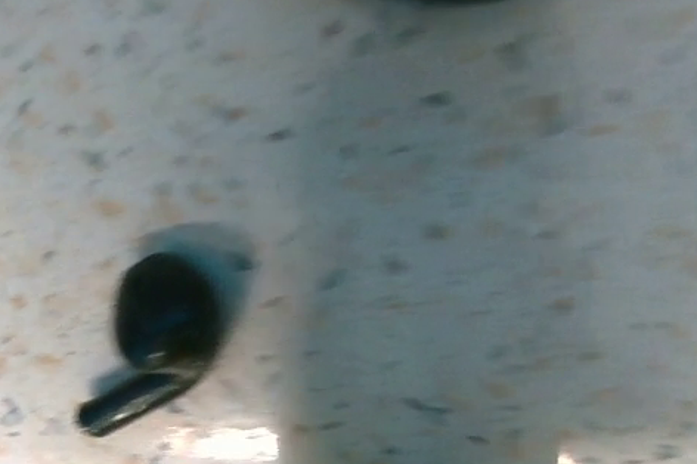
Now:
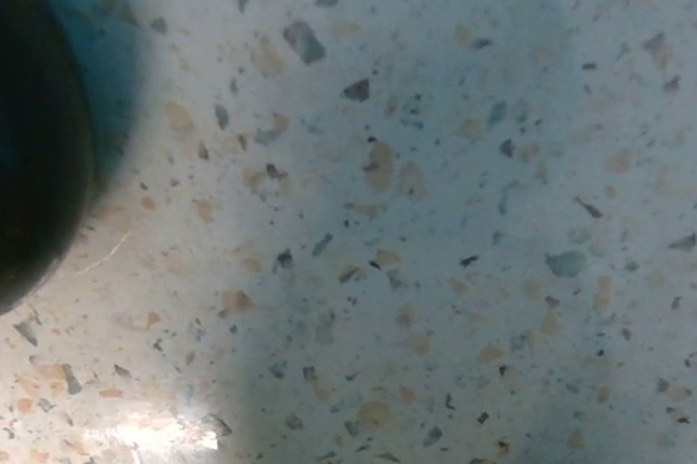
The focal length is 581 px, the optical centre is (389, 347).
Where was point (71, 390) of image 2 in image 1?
[550, 131]
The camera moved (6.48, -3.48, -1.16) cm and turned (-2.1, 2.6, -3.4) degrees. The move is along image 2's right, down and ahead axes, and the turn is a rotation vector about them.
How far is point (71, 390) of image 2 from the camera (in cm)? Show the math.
Match in image 1: (550, 131)
Lens distortion: small
Without the rotation = (550, 131) rotated by (2.1, -2.6, 3.4) degrees = (537, 118)
Parallax in x = 537 − 71 = 466 px
Pixels from centre = 537 − 389 = 148 px
Depth = (focal length × move right − pixels from centre × move ahead) ÷ parallax = (581 × 6.48 − 148 × (-1.16)) ÷ 466 = (3764.88 − (-171.68)) ÷ 466 = 3936.56 ÷ 466 = 8.4 cm
